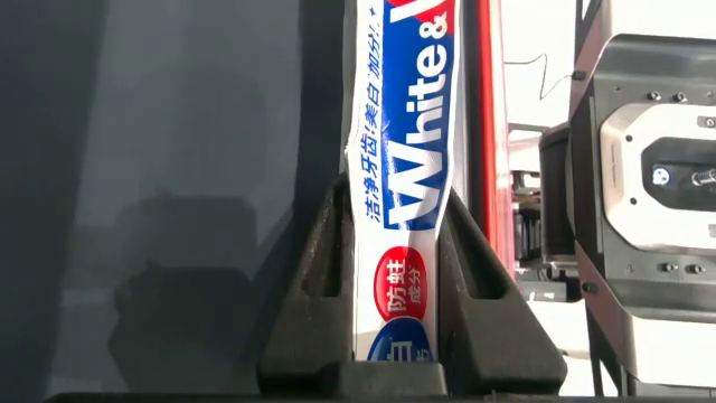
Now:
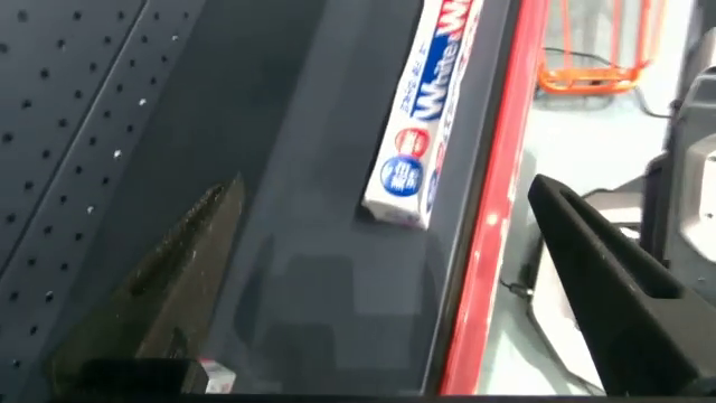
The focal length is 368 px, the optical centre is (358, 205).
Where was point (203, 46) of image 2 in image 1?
out of view
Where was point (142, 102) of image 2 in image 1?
out of view
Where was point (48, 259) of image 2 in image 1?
out of view
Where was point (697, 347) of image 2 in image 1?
on the gripper
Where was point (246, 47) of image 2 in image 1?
out of view
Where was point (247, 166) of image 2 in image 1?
out of view
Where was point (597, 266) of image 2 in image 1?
on the gripper
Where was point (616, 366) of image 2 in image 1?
on the gripper
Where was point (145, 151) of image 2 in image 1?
out of view
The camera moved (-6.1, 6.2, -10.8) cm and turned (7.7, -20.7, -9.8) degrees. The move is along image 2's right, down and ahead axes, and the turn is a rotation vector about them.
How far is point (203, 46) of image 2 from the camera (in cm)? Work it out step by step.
In image 1: out of view, so can't triangulate
Depth by eye: about 33.1 cm
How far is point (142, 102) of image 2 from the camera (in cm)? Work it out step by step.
In image 1: out of view, so can't triangulate
Depth by eye: about 31.3 cm
